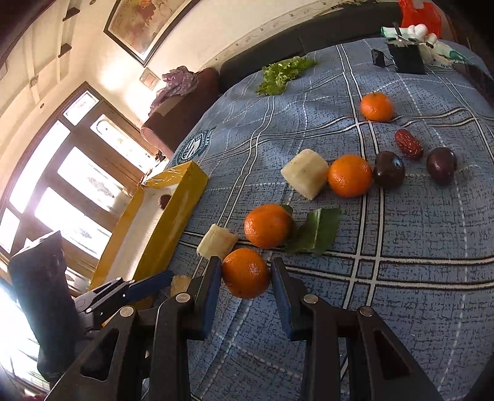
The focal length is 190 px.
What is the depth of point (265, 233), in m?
0.136
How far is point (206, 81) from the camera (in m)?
1.390
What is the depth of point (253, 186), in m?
0.213
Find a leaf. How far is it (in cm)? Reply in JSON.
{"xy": [315, 231], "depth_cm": 11.8}
